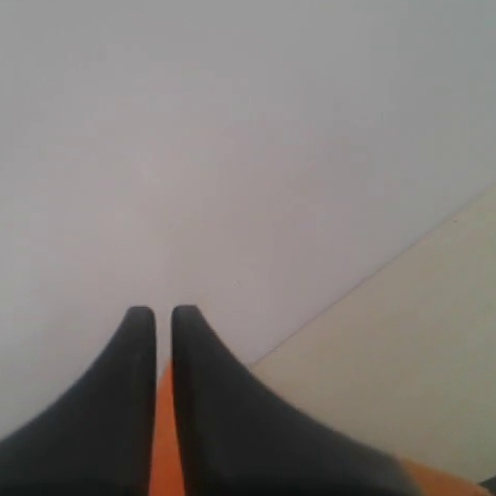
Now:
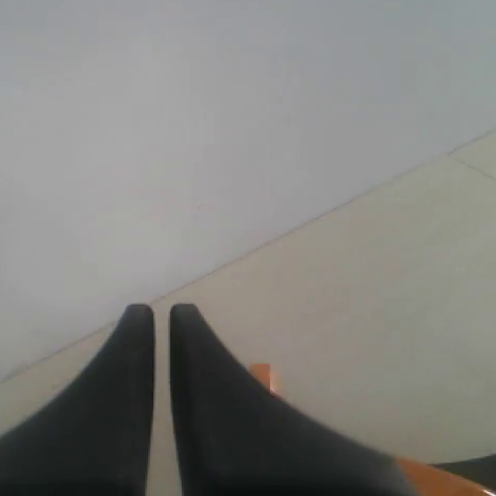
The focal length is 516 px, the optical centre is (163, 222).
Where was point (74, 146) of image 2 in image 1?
[91, 250]
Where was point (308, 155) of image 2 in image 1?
[341, 213]
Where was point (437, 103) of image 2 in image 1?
[473, 134]
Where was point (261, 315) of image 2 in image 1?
[327, 391]
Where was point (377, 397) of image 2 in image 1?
[473, 468]
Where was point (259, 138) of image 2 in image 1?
[280, 206]
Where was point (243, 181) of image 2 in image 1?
[276, 251]
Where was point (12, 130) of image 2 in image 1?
[29, 246]
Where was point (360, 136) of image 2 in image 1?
[394, 183]
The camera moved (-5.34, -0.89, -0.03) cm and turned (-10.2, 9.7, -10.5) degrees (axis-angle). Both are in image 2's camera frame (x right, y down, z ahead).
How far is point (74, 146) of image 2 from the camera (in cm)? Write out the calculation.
In image 1: (91, 250)
Lens distortion: small
With the camera's turn undone = (91, 250) rotated by (10.2, -9.7, 10.5) degrees = (3, 135)
Shift in x = 3 - 74 = -71 px
Pixels from centre = 3 - 163 = -160 px
Depth = (focal length * move right - pixels from centre * move ahead) / shift = (516 * (-5.34) - (-160) * (-0.03)) / (-71) = (-2755.44 - 4.8) / (-71) = -2760.24 / (-71) = 38.9 cm
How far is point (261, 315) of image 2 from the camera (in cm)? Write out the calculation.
In image 1: (327, 391)
Lens distortion: small
With the camera's turn undone = (327, 391) rotated by (10.2, -9.7, 10.5) degrees = (208, 307)
Shift in x = 208 - 261 = -53 px
Pixels from centre = 208 - 163 = 45 px
Depth = (focal length * move right - pixels from centre * move ahead) / shift = (516 * (-5.34) - 45 * (-0.03)) / (-53) = (-2755.44 - (-1.35)) / (-53) = -2754.09 / (-53) = 52.0 cm
